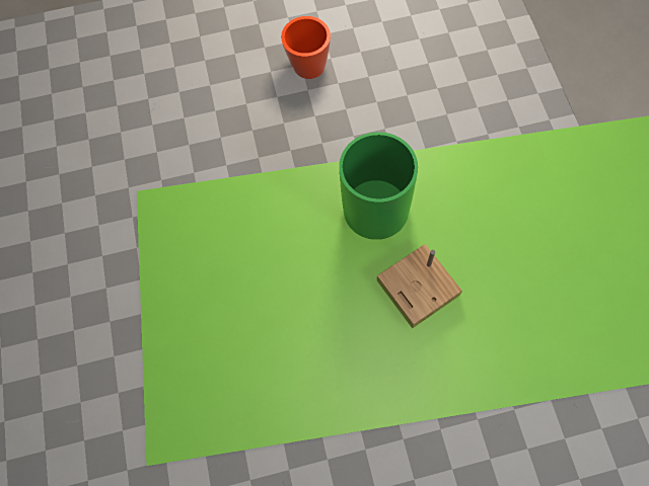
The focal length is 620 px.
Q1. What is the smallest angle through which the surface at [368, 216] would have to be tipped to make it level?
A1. about 89 deg

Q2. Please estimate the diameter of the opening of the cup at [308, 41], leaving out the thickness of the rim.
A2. about 5.3 cm

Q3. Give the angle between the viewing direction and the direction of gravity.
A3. about 21 deg

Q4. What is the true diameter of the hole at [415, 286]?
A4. about 1.3 cm

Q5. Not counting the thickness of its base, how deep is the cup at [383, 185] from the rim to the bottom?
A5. about 10.5 cm

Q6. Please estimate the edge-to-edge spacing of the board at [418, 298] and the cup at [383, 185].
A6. about 3.4 cm

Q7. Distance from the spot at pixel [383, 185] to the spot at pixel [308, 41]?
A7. about 22.6 cm

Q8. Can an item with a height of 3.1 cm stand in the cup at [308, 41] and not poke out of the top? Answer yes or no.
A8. yes

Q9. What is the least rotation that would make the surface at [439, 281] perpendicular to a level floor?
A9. about 90 deg

